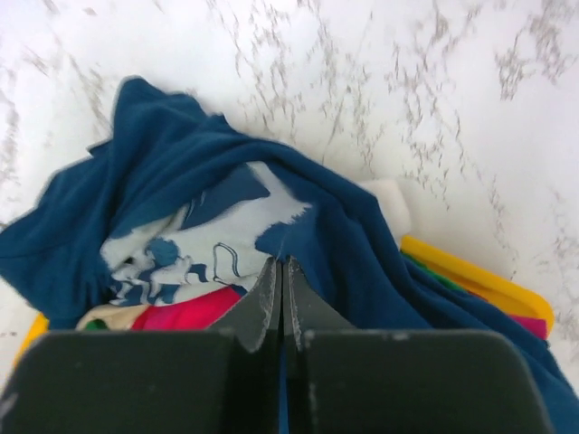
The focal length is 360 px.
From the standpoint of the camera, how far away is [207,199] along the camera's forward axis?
219 mm

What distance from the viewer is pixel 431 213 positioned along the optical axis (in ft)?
1.104

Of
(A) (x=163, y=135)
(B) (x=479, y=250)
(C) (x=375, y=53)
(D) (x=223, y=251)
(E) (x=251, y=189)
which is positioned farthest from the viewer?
(C) (x=375, y=53)

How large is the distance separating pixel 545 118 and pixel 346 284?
0.944 ft

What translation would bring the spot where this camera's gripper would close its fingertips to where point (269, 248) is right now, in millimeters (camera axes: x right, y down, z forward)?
(-8, -5, 38)

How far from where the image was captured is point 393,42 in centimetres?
35.6

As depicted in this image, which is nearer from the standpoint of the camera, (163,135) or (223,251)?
(223,251)

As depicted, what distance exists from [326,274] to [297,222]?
3.4 centimetres

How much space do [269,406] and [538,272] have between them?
1.160 feet

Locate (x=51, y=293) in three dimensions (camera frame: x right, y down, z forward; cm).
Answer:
(-16.3, 5.2, 24.0)

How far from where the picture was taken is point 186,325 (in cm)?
20.4

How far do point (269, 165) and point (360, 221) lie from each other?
6.8 centimetres

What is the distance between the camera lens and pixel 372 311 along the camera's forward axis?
0.191 metres

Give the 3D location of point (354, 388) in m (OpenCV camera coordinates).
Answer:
(0.006, 0.015, 0.030)

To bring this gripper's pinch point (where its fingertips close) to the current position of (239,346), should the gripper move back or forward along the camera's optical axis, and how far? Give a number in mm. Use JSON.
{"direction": "back", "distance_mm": 109}

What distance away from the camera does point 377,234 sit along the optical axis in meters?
0.217

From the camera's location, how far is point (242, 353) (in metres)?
0.041

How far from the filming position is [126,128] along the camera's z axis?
0.260 m

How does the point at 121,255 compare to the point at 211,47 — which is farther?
the point at 211,47

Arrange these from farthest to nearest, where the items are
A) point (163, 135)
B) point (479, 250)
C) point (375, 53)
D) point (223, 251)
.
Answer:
point (375, 53) > point (479, 250) > point (163, 135) > point (223, 251)

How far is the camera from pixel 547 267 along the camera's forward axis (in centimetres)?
32.4

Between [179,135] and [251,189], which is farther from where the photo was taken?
[179,135]

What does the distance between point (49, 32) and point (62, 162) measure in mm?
149

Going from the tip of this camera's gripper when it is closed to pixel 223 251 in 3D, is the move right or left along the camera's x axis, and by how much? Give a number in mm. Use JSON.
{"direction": "left", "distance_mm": 33}

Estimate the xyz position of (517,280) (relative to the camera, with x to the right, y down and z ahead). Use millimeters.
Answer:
(213, 58, 325)

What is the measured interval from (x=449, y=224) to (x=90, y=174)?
307 mm

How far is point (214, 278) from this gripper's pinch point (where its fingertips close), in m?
0.058
